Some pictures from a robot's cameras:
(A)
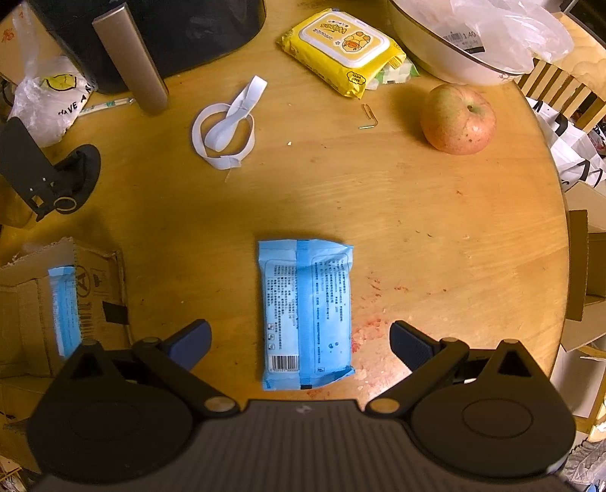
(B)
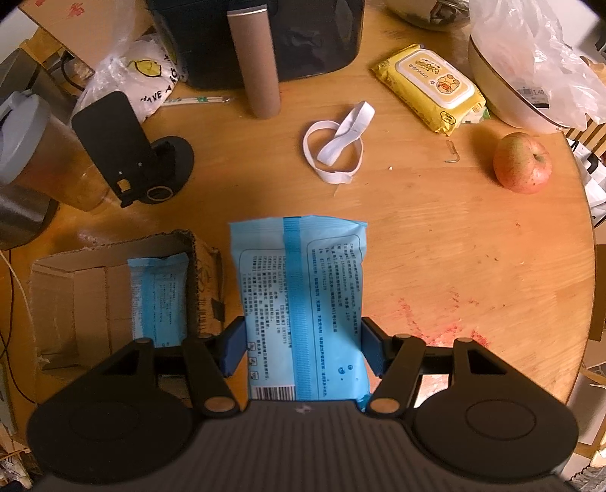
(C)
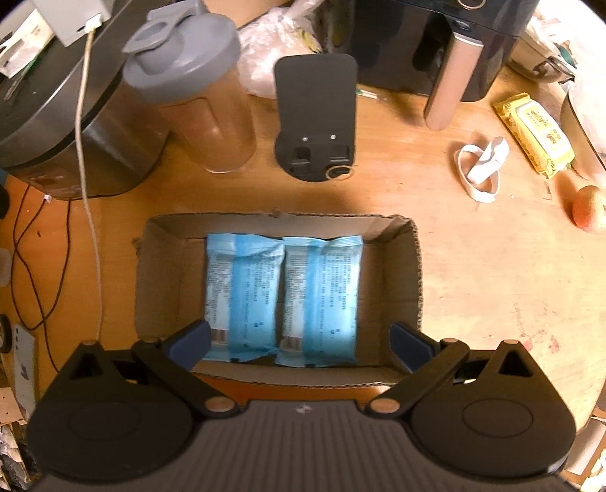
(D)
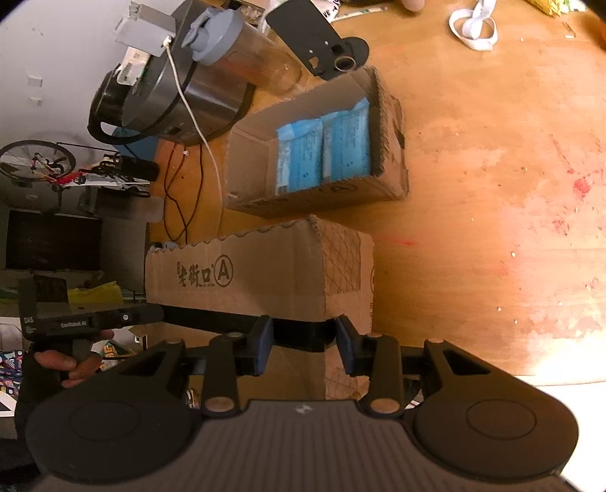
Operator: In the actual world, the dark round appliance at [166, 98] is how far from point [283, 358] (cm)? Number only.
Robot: 41.6
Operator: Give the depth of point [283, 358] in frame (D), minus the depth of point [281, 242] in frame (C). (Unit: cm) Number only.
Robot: -13.1
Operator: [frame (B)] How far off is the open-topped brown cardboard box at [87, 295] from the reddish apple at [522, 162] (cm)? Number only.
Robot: 53.4
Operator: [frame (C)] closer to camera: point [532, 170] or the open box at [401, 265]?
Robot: open box at [401, 265]
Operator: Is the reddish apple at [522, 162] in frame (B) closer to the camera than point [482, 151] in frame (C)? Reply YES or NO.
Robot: YES
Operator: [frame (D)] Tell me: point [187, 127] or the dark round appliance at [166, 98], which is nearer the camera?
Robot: dark round appliance at [166, 98]
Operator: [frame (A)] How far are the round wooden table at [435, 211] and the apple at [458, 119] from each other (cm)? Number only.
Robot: 9.5
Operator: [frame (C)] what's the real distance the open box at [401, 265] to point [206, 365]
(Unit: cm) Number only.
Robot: 19.9
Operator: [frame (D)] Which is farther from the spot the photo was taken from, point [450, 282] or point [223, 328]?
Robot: point [450, 282]
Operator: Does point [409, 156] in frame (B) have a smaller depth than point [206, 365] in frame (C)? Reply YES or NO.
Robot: NO
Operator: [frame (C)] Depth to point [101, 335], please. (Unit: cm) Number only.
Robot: 28.0
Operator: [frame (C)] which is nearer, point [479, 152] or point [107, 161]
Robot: point [107, 161]
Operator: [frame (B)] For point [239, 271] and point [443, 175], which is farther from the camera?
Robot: point [443, 175]
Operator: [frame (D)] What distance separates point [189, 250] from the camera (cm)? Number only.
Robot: 21.4
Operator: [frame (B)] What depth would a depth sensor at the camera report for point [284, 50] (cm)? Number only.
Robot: 25.4
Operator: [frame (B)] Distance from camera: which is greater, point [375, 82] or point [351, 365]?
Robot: point [375, 82]
